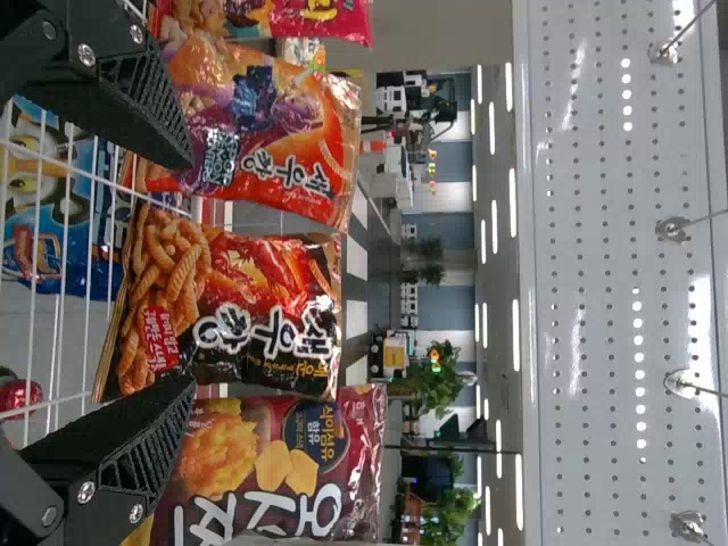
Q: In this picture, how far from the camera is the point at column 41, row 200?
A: About 42 centimeters from the camera.
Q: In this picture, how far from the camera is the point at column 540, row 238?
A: About 44 centimeters from the camera.
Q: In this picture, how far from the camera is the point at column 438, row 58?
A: About 226 centimeters from the camera.
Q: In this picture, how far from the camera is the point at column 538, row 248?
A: About 44 centimeters from the camera.
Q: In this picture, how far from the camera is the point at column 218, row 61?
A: About 42 centimeters from the camera.
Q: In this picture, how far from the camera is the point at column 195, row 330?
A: About 36 centimeters from the camera.
